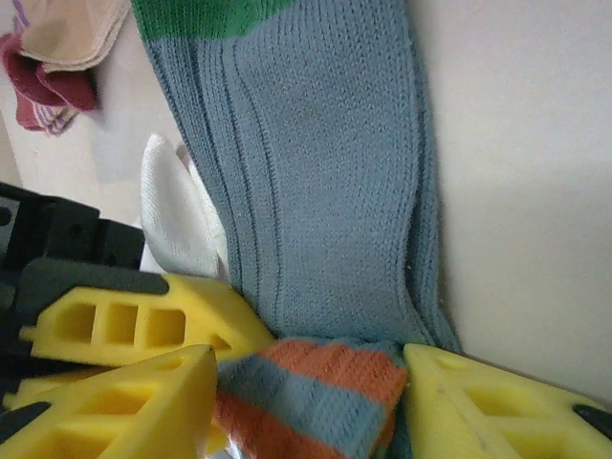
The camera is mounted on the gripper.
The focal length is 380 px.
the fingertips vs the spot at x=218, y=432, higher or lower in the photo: higher
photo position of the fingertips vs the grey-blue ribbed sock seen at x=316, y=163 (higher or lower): lower
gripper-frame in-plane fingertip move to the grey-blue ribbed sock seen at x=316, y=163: 0.001 meters to the right and 0.043 meters up
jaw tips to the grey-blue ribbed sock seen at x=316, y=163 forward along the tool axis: 0.028 meters
